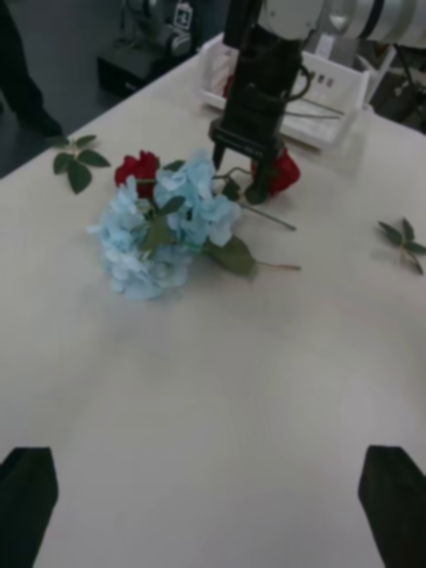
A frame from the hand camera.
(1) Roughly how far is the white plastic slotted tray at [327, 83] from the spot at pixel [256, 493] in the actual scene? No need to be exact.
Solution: 0.96 meters or so.
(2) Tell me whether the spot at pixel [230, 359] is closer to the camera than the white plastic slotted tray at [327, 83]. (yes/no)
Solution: Yes.
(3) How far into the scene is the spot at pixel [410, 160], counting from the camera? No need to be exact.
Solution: Depth: 0.88 meters.
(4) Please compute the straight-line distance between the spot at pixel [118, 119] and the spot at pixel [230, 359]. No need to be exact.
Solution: Approximately 0.56 meters.
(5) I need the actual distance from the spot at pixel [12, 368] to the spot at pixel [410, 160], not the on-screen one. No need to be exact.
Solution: Estimated: 0.97 meters.
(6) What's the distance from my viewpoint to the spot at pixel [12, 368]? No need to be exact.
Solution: Around 0.38 meters.
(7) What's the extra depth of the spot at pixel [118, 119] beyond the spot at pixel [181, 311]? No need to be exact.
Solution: Roughly 0.25 meters.
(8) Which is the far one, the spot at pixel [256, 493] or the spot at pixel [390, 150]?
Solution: The spot at pixel [390, 150] is the more distant one.
